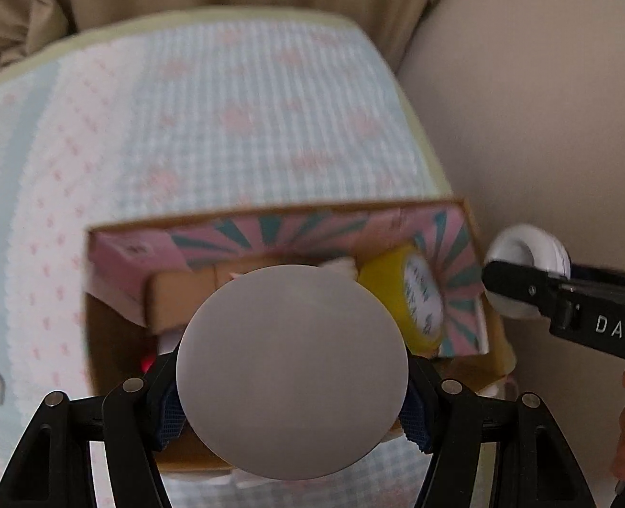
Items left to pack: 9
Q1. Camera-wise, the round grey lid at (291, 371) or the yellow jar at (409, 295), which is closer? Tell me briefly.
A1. The round grey lid, I think.

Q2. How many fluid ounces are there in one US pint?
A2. One US pint is 16 US fluid ounces.

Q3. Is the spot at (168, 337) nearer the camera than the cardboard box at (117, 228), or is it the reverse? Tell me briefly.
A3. The cardboard box at (117, 228) is closer to the camera.

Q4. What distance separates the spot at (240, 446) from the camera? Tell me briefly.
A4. Its depth is about 2.4 inches.

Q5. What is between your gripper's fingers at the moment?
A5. A round, plain grey-white object

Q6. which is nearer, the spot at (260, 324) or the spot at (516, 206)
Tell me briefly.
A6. The spot at (260, 324) is closest.

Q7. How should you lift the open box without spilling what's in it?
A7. Keep it level and support it from underneath, since its top is open and there are loose items inside.

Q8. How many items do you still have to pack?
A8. 9 items

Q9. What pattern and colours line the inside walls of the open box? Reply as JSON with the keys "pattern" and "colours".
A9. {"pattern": "radiating stripes", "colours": ["pink", "teal"]}

